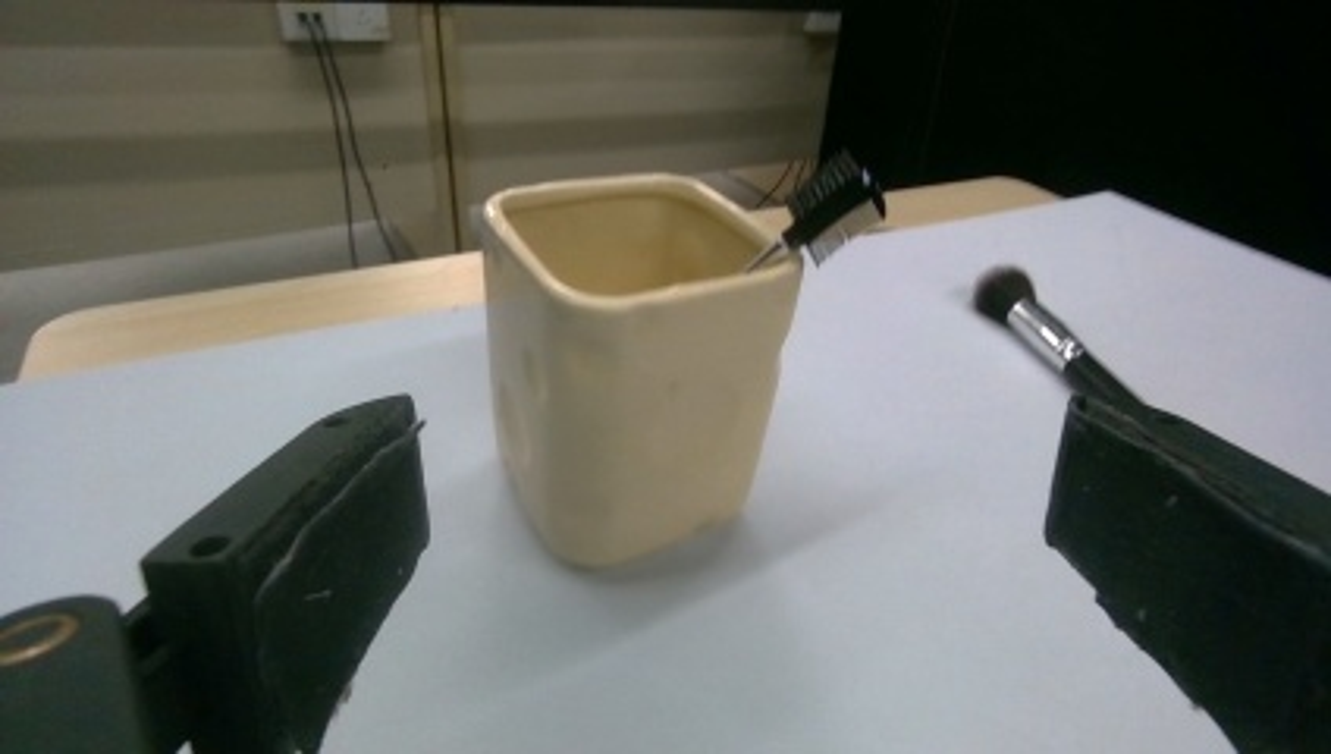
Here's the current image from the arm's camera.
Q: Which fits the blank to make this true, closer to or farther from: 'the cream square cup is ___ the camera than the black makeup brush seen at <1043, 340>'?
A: closer to
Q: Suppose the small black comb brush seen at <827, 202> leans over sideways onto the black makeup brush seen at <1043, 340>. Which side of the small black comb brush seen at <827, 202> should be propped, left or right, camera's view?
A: right
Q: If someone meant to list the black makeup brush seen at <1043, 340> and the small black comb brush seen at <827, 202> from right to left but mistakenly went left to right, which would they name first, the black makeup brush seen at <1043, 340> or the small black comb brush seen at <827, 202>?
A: the small black comb brush
